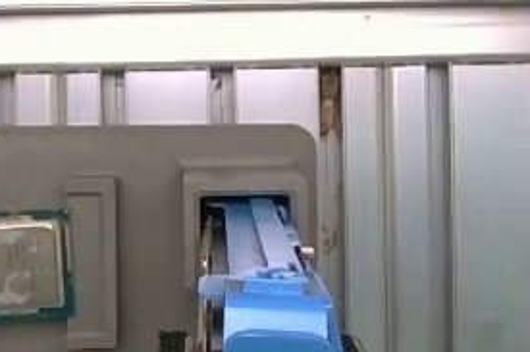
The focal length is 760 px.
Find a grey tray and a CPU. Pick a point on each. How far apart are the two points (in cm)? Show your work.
Grey tray: pixel (126, 177), depth ≈ 26.9 cm
CPU: pixel (16, 268), depth ≈ 25.8 cm
Offset across the image ≈ 4.6 cm
Depth offset = 26.9 − 25.8 = 1.1 cm
Straight-line distance = √(offset across the image² + depth offset²) = √(4.6² + 1.1²) = 4.7 cm
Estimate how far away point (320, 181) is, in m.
0.285
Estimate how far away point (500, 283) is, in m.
0.285
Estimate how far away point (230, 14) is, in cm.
28.2
